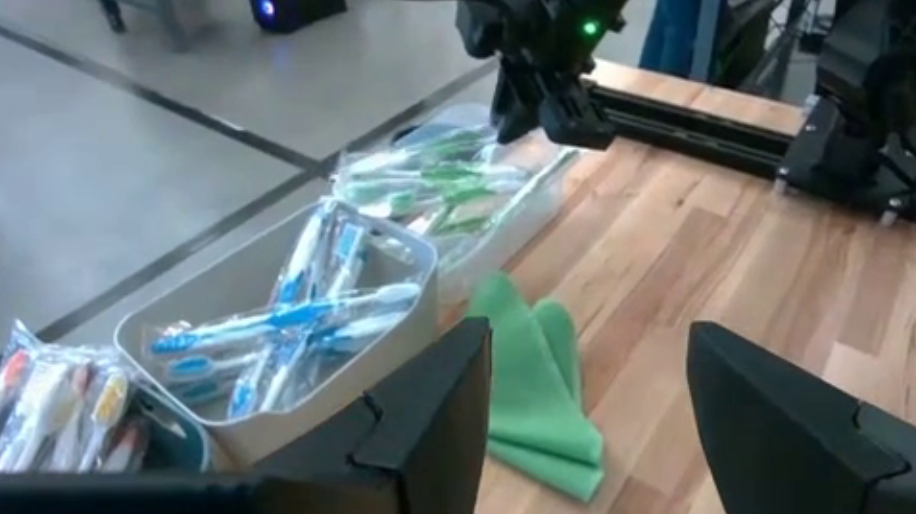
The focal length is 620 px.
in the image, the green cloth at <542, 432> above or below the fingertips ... below
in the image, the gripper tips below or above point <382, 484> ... above
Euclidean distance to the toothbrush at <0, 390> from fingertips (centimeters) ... 41.3
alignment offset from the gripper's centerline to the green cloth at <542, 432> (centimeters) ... left by 0.4 / down by 20.7
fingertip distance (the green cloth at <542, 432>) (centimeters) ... 33.2
